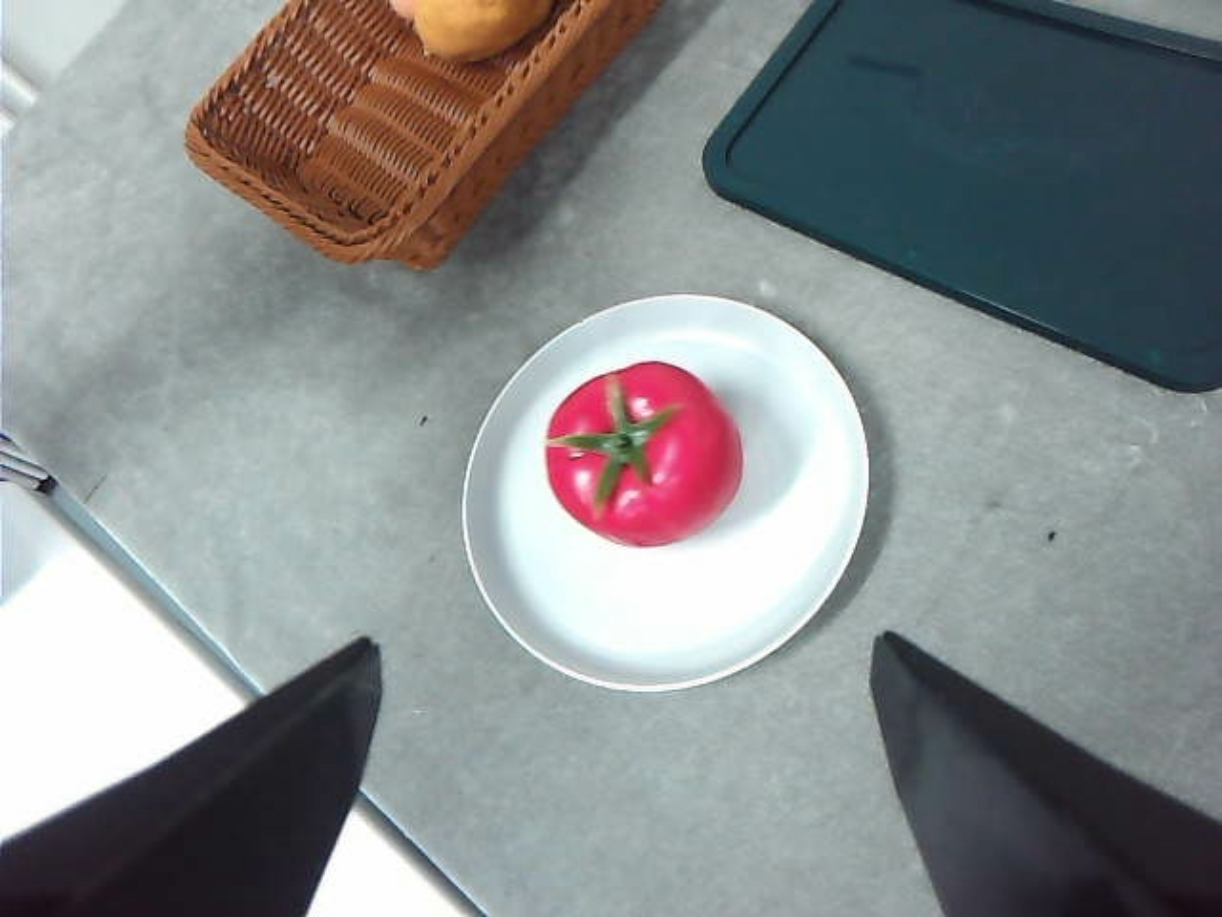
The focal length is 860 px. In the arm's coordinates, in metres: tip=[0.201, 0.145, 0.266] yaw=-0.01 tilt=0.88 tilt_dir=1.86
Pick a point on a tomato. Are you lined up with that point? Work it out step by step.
Tomato: at (642, 453)
Where the gripper would land if lowered straight down: (834, 802)
Offset right in the image ≈ -0.055 m
Offset up in the image ≈ 0.125 m
Image right, in the arm's axes = (cos(yaw), sin(yaw)) = (cos(-0.01), sin(-0.01)) = (1.000, -0.010)
Image up, in the arm's axes = (-sin(yaw), cos(yaw)) = (0.010, 1.000)
Move = offset right × image right + offset up × image up = -0.055 × (1.000, -0.010) + 0.125 × (0.010, 1.000) = (-0.054, 0.126) m
Goal = tip + move = (0.201, 0.145) + (-0.054, 0.126) = (0.147, 0.271) m
Length of the move = √((-0.054)² + 0.126²) = 0.137 m
Lined up (within 0.02 m)? 0.137 ≥ 0.02, so no
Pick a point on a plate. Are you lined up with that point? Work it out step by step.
Plate: at (764, 574)
Where the gripper would land if lowered straight down: (834, 802)
Offset right in the image ≈ -0.019 m
Offset up in the image ≈ 0.090 m
Image right, in the arm's axes = (cos(yaw), sin(yaw)) = (cos(-0.01), sin(-0.01)) = (1.000, -0.010)
Image up, in the arm's axes = (-sin(yaw), cos(yaw)) = (0.010, 1.000)
Move = offset right × image right + offset up × image up = -0.019 × (1.000, -0.010) + 0.090 × (0.010, 1.000) = (-0.018, 0.090) m
Goal = tip + move = (0.201, 0.145) + (-0.018, 0.090) = (0.183, 0.235) m
Length of the move = √((-0.018)² + 0.090²) = 0.092 m
Lined up (within 0.02 m)? 0.092 ≥ 0.02, so no
